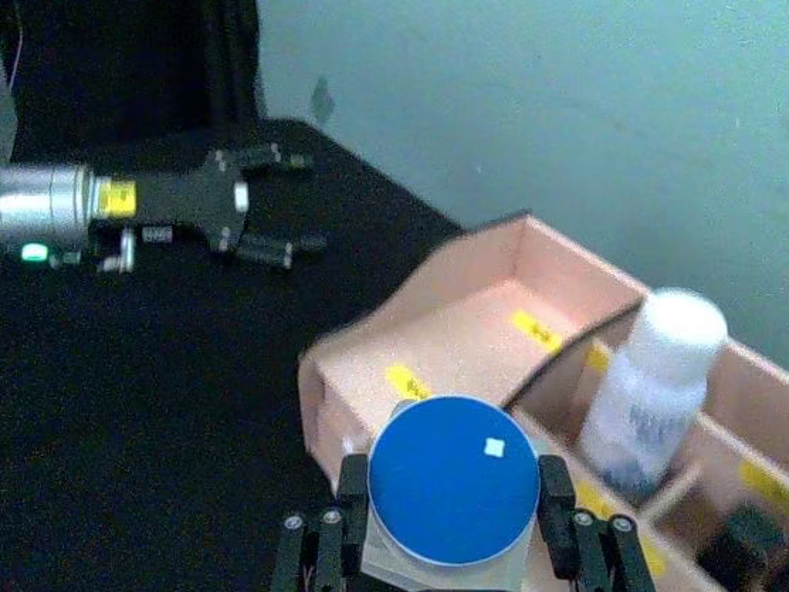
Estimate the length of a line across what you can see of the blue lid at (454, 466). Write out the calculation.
Real size ≈ 4.5 cm
Edge pixels: (454, 396), (454, 564)
Apparent size = 564 - 396 = 168 px
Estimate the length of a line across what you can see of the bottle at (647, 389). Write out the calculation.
Real size ≈ 4.1 cm
Edge pixels: (608, 369), (694, 414)
Apparent size = sqrt((694 - 608)^2 + (414 - 369)^2) = 97 px
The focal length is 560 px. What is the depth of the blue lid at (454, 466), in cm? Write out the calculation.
Depth = focal length * real size / apparent size = 560 * 4.5 / 168 = 15.0 cm
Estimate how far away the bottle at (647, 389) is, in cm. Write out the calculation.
Depth = focal length * real size / apparent size = 560 * 4.1 / 97 = 23.7 cm
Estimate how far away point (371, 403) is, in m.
0.32
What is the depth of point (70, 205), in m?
0.34
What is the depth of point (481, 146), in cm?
59.1
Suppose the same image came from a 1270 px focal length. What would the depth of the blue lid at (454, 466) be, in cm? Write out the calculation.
Depth = focal length * real size / apparent size = 1270 * 4.5 / 168 = 34.0 cm
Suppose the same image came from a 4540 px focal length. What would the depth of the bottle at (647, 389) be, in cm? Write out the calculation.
Depth = focal length * real size / apparent size = 4540 * 4.1 / 97 = 191.9 cm
